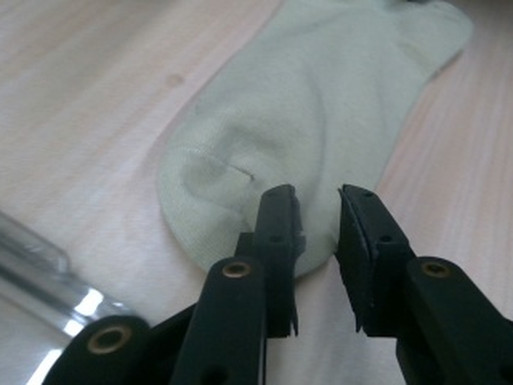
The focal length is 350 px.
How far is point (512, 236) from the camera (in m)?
0.14
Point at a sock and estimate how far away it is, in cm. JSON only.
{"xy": [294, 117], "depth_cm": 11.7}
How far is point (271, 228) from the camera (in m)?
0.08
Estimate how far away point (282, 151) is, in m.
0.10
